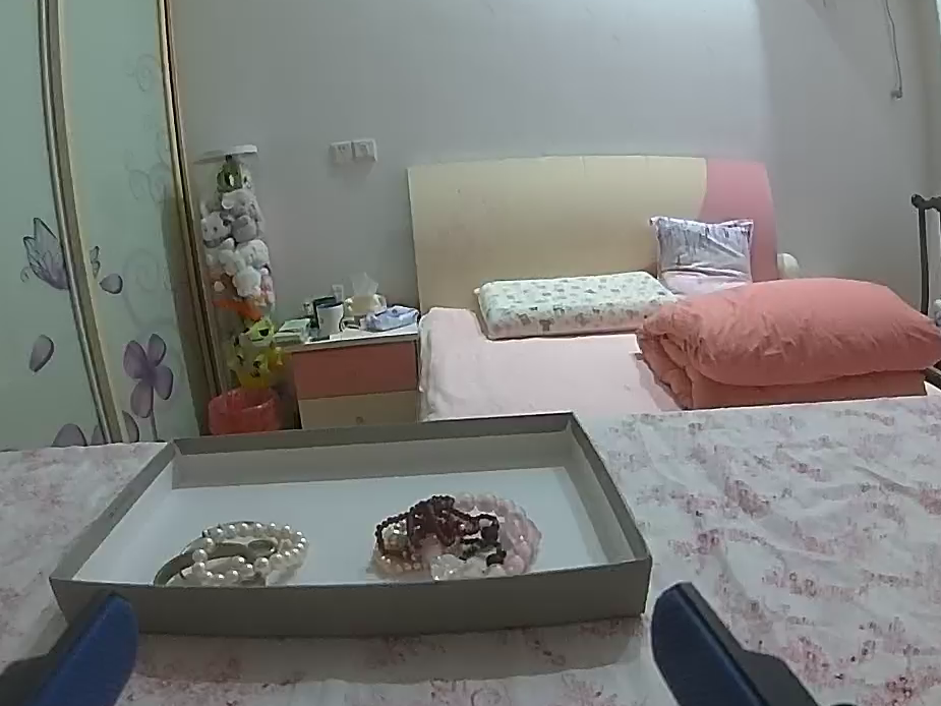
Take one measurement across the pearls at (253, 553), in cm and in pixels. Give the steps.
Physical size ≈ 7.2 cm
Edge pixels: (187, 553), (306, 553)
Size in pixels = 306 - 187 = 119 px
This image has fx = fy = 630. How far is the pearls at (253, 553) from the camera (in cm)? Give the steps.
Depth = focal length · physical size / size in pixels = 630 · 7.2 / 119 = 38.1 cm
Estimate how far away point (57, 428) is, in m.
1.46
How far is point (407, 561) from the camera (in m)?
0.35
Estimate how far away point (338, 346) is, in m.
2.13
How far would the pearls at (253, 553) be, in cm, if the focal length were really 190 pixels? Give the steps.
Depth = focal length · physical size / size in pixels = 190 · 7.2 / 119 = 11.5 cm
